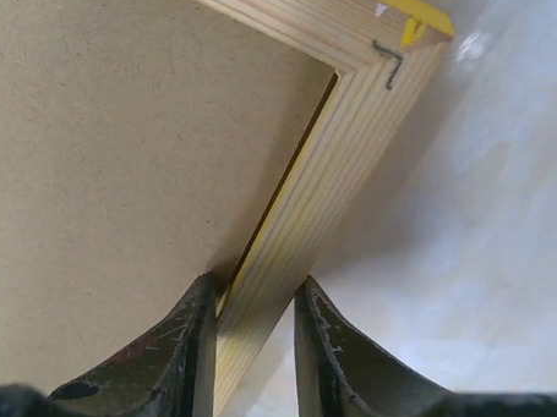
real distance the point at (26, 4) to the point at (173, 64) ... 3.6 centimetres
farther object (the point at (173, 64) | the point at (367, 297)) ... the point at (367, 297)
range to the point at (336, 209) ... 13.1 centimetres
point-to-point distance the point at (213, 250)–the point at (336, 209) ... 3.9 centimetres
the point at (484, 330) to the point at (545, 276) dist ... 2.4 centimetres
measured depth of the point at (213, 250) ... 15.0 centimetres
